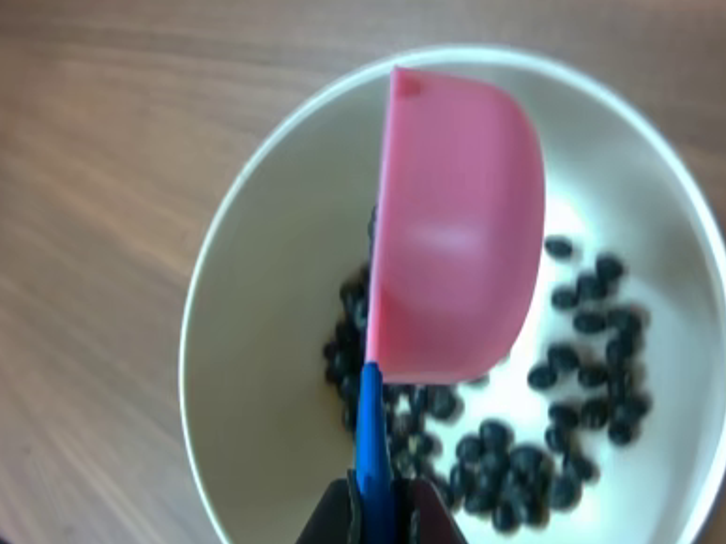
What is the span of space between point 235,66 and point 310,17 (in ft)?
0.202

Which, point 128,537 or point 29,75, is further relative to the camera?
point 29,75

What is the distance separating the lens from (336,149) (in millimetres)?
214

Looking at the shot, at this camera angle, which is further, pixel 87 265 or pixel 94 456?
pixel 87 265

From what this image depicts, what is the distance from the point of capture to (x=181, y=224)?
1.284 feet

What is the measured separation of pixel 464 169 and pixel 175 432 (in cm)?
29.9

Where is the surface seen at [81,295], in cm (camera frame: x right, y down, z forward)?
(-20.1, 1.7, 44.1)

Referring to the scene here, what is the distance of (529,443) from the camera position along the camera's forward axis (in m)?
0.198

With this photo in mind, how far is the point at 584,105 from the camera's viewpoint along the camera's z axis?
15.2cm

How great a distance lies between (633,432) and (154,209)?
1.082 feet

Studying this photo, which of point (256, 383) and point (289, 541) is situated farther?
point (256, 383)

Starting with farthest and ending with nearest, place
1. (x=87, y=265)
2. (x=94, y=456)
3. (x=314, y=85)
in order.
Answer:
(x=87, y=265)
(x=94, y=456)
(x=314, y=85)

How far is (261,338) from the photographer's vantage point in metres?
0.232

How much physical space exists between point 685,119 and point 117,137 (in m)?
0.377

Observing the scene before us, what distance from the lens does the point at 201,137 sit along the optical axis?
1.293 ft

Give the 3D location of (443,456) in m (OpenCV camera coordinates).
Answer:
(0.029, 0.066, 0.216)

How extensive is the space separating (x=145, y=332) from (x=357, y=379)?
205 mm

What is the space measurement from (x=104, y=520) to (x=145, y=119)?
0.885 ft

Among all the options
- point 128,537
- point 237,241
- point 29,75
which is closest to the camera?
point 237,241

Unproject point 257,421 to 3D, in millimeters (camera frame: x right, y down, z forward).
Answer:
(-38, 54, 222)

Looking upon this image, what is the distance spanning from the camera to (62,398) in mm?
433

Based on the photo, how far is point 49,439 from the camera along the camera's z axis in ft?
1.424

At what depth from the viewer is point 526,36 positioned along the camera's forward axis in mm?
275
